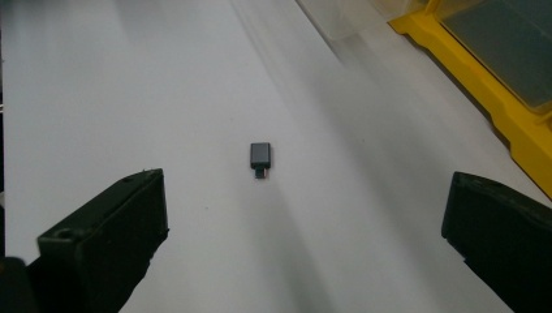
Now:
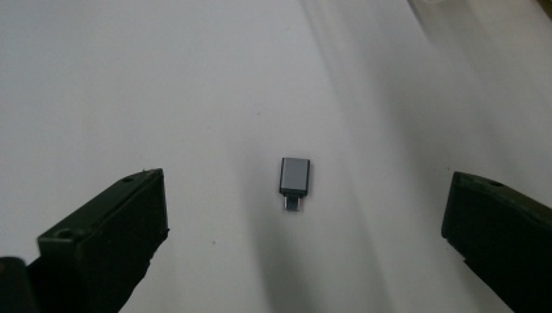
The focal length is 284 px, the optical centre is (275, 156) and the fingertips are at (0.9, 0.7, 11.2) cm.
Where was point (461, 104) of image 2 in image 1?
[369, 101]
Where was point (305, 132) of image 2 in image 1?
[264, 126]
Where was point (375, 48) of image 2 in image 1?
[307, 71]
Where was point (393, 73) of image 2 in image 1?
[321, 86]
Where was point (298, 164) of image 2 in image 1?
[262, 147]
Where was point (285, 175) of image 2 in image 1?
[253, 155]
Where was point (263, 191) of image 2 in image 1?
[239, 168]
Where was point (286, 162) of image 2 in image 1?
[253, 146]
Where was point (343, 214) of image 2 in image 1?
[297, 176]
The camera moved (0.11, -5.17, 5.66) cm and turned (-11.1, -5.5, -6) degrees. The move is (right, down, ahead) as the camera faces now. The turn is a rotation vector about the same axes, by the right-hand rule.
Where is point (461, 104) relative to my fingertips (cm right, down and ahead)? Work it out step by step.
Same point in image 1: (369, 101)
Lens distortion: small
Corrected for the turn = (369, 101) rotated by (11.1, 5.5, 6) degrees = (416, 50)
Shift in y = 50 - 104 = -54 px
Pixels from centre = 50 - 156 = -106 px
Depth = (focal length · move down - pixels from centre · move ahead) / shift = (284 · (-5.17) - (-106) · 5.66) / (-54) = (-1468.28 - (-599.96)) / (-54) = -868.32 / (-54) = 16.1 cm
Right of the camera ≈ 10.7 cm
Down from the camera ≈ -2.9 cm
From the fingertips = (right, down, depth) - fingertips = (10.7, -2.9, 16.1) - (0.9, 0.7, 11.2) = (9.8, -3.6, 4.9) cm
Between the fingers? no
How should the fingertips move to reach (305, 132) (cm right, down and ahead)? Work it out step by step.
Same point in image 1: (264, 126)
Lens distortion: small
Corrected for the turn = (264, 126) rotated by (11.1, 5.5, 6) degrees = (298, 69)
Shift in y = 69 - 132 = -63 px
Pixels from centre = 69 - 156 = -87 px
Depth = (focal length · move down - pixels from centre · move ahead) / shift = (284 · (-5.17) - (-87) · 5.66) / (-63) = (-1468.28 - (-492.42)) / (-63) = -975.86 / (-63) = 15.5 cm
Right of the camera = (x - centre x) · depth / focal length = (305 - 275) · 15.5 / 284 = 1.6 cm
Down from the camera = (y - centre y) · depth / focal length = (132 - 156) · 15.5 / 284 = -1.3 cm
From the fingertips = (right, down, depth) - fingertips = (1.6, -1.3, 15.5) - (0.9, 0.7, 11.2) = (0.7, -2.0, 4.3) cm
Between the fingers? no
